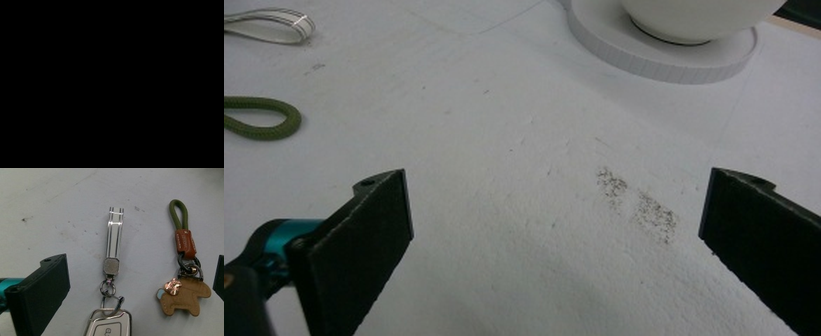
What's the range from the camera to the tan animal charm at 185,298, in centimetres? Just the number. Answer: 14.4
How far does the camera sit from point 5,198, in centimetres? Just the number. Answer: 20.9
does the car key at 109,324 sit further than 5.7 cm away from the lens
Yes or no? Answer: Yes
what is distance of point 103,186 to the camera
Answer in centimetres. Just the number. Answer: 23.8
